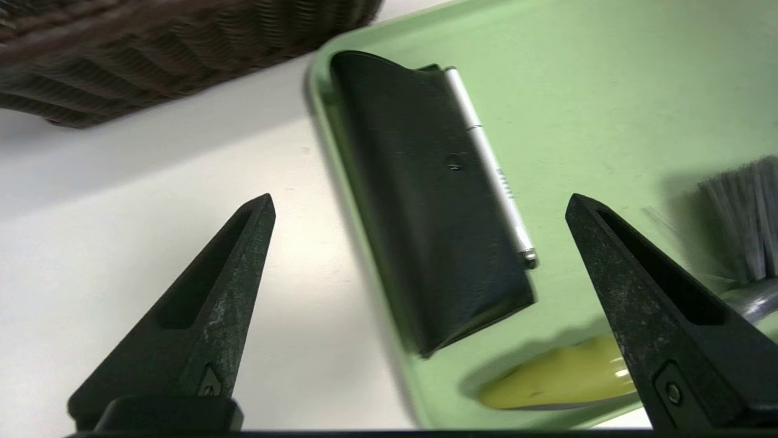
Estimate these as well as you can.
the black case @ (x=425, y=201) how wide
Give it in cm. The black case @ (x=425, y=201): about 7.7 cm.
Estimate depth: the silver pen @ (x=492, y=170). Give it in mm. That's 230 mm.
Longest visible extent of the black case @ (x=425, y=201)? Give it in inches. around 6.6 in
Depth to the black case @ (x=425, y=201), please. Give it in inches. About 7.9 in.
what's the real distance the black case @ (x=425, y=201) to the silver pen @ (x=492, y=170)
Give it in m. Roughly 0.055 m.
